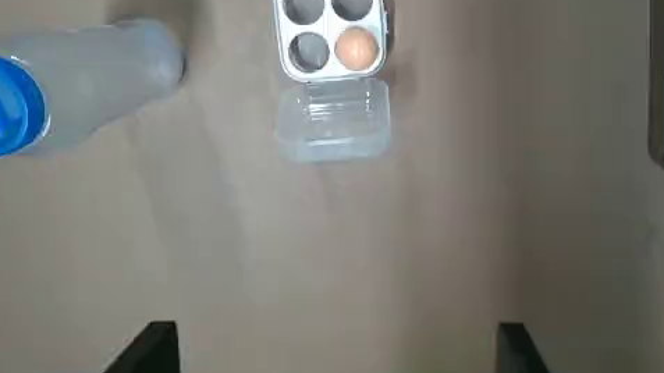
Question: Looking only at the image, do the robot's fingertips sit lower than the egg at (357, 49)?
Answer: yes

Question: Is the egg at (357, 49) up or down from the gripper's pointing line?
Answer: up

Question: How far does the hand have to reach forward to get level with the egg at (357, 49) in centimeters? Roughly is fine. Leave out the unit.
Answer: 37

